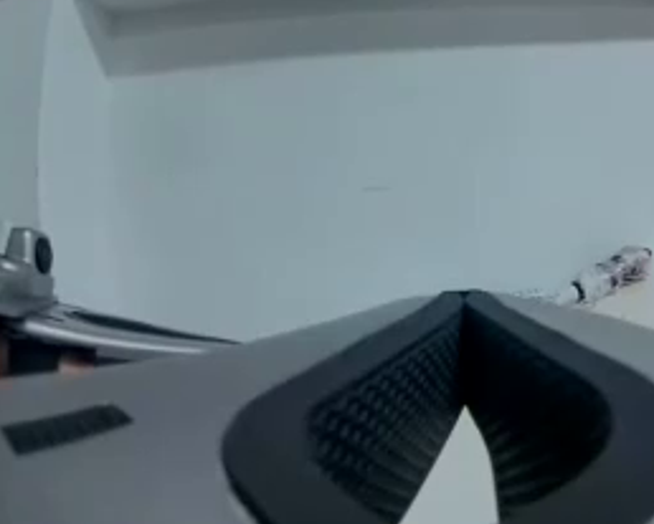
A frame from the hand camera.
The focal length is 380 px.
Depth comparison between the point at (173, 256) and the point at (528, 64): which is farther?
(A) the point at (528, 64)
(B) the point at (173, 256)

B

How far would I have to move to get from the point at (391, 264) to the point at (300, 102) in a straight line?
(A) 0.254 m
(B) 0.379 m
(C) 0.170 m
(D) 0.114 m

B

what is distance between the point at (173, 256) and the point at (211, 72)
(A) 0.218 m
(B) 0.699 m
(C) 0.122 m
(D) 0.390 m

D

